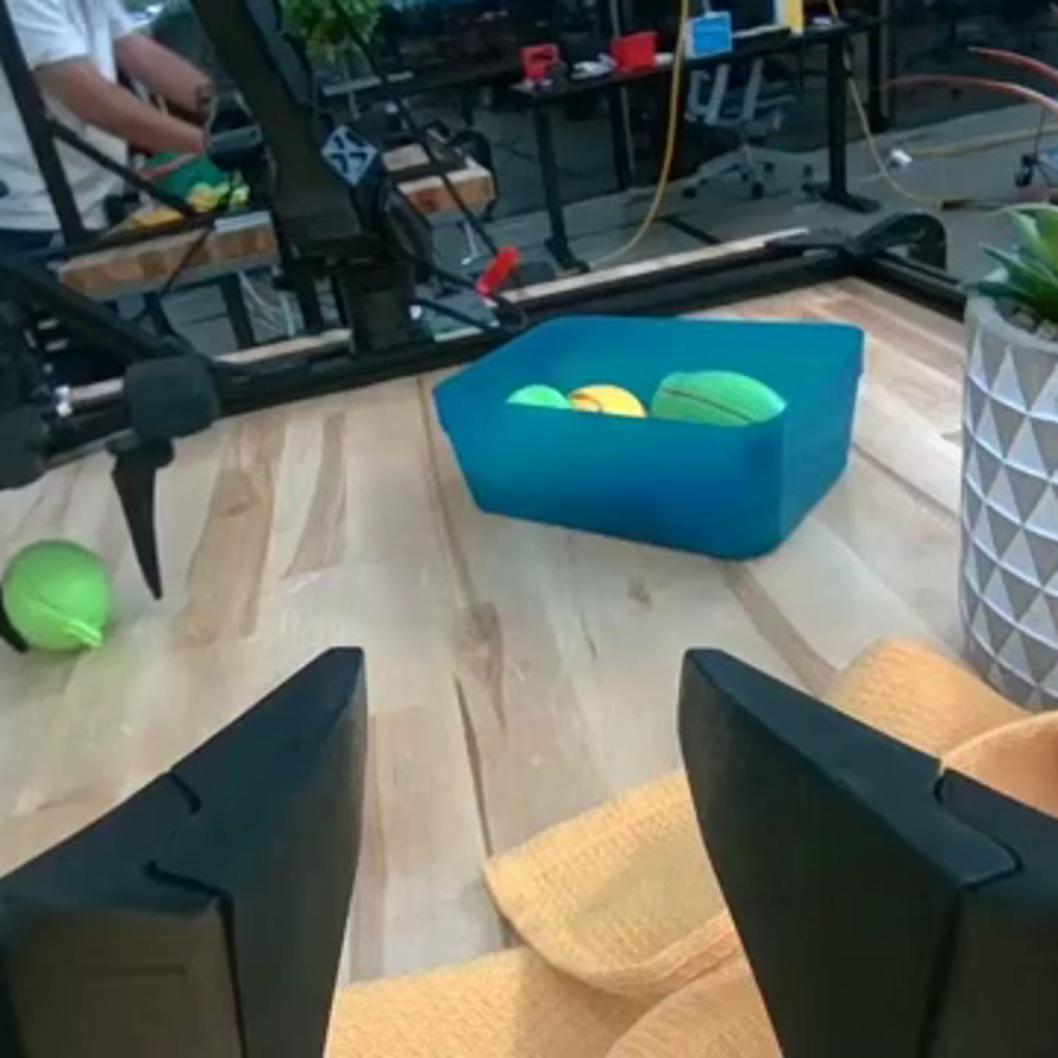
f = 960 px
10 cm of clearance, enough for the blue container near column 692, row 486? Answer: no
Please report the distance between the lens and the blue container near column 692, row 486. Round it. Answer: As far as I can tell, the blue container near column 692, row 486 is 41 cm from the camera.
